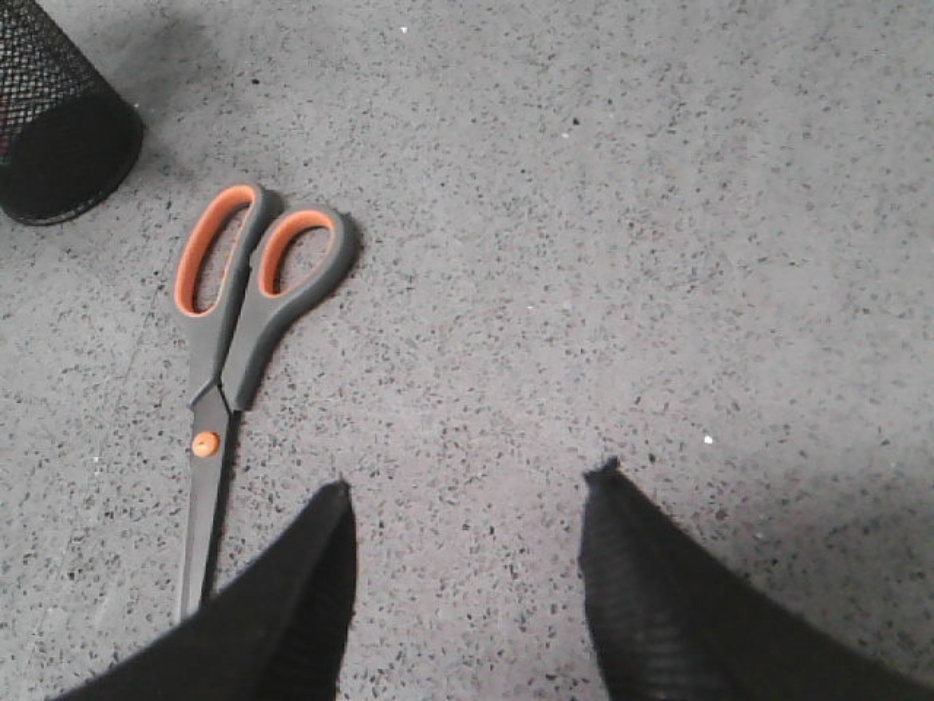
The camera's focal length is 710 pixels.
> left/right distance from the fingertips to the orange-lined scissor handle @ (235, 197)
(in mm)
Approximately 104 mm to the left.
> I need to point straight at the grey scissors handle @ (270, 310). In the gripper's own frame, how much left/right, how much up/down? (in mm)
It's 80 mm to the left and 22 mm down.
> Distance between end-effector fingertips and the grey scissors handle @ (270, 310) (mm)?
Roughly 197 mm.
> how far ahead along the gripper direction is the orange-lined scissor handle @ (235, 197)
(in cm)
It's 22.8 cm.
